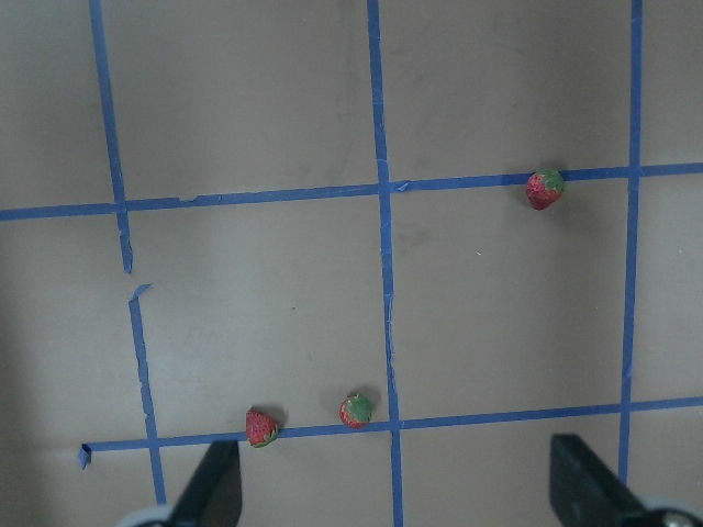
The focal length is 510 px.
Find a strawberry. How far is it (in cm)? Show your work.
Position in the image: (545, 183)
Edges: (527, 196), (561, 179)
Apparent size = sqrt((561 - 527)^2 + (196 - 179)^2) = 38 px
Actual size ≈ 3.2 cm
Depth = focal length * actual size / apparent size = 510 * 3.2 / 38 = 42.9 cm
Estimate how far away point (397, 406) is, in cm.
51.8
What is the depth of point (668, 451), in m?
0.537
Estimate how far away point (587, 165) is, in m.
0.478
